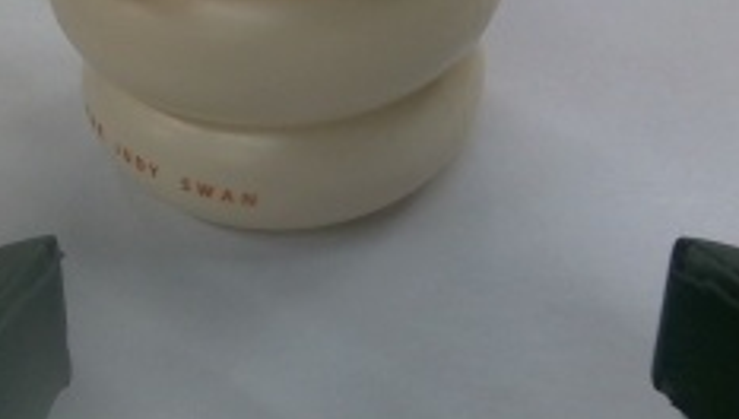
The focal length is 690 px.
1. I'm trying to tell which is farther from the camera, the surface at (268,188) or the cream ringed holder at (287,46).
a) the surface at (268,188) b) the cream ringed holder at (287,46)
a
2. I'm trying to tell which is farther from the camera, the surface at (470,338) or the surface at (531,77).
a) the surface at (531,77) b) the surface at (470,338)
a
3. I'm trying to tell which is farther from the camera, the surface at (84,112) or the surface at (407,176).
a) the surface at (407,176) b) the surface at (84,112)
b
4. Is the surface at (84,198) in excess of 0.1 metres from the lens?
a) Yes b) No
a
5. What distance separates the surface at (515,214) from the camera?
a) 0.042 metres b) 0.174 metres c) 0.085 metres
b
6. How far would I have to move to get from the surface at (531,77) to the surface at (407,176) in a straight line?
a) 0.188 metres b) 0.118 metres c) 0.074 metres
c
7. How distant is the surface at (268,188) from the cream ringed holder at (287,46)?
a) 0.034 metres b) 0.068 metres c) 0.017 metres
a
